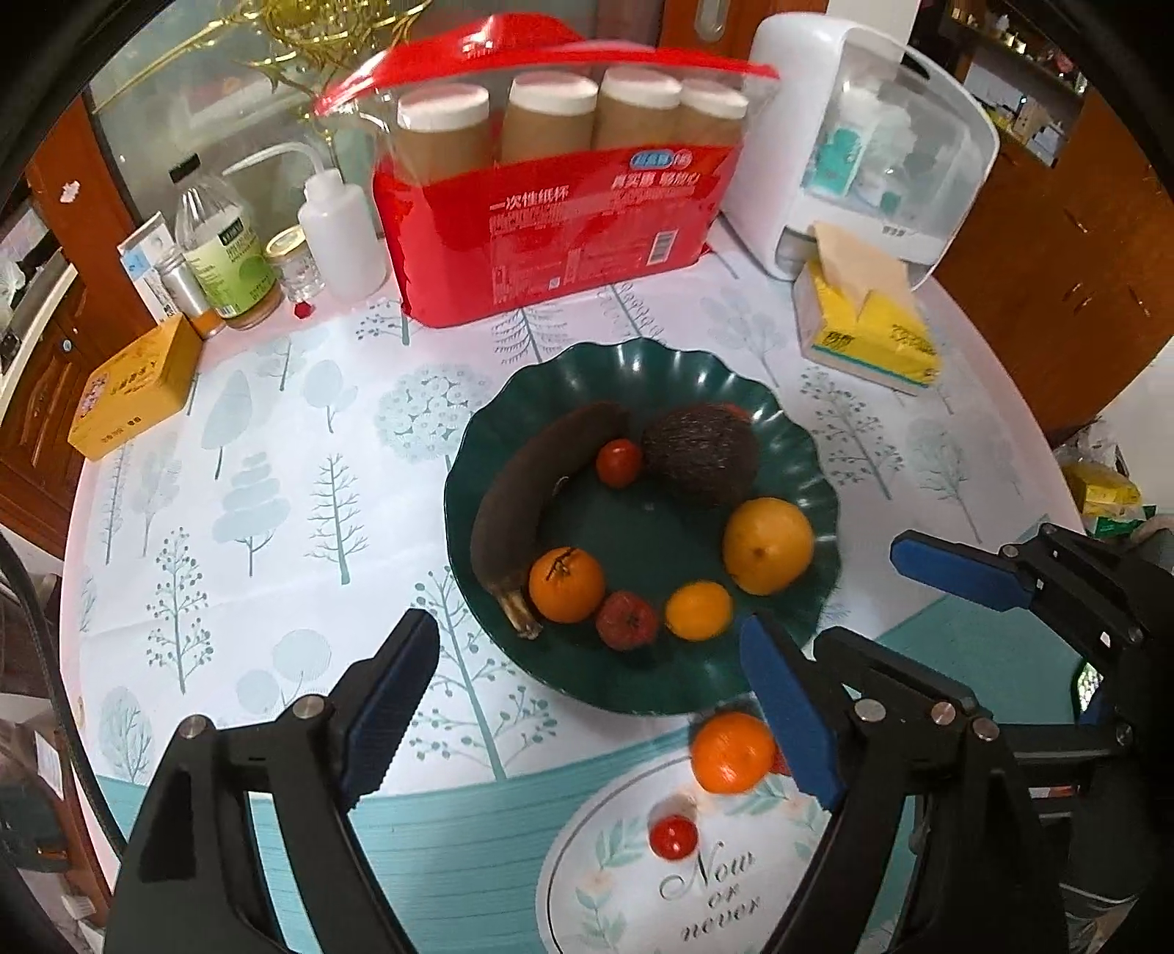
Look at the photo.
Let me know the depth of the dark green scalloped plate. I need it in centimetres. A rough figure will do. Just the number.
Answer:
26
Can I get the width of the cherry tomato near [617, 461]? I need it in centimetres. A rough figure will do. Just the number.
Answer:
3
